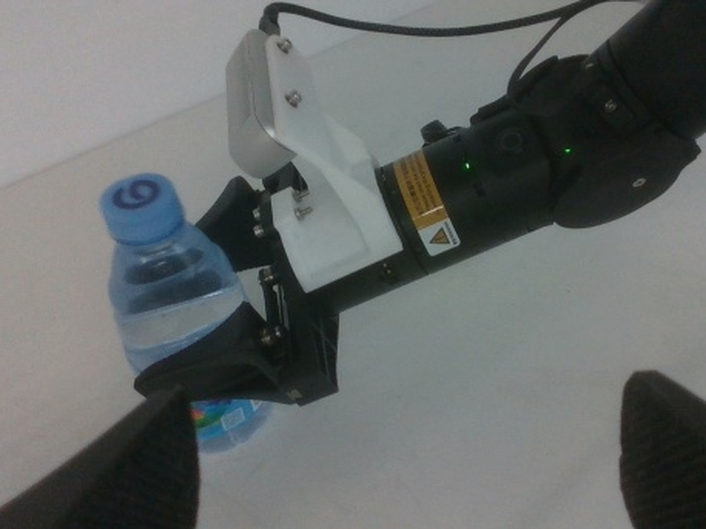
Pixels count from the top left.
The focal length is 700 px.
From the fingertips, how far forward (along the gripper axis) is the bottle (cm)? 17.8
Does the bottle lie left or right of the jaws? left
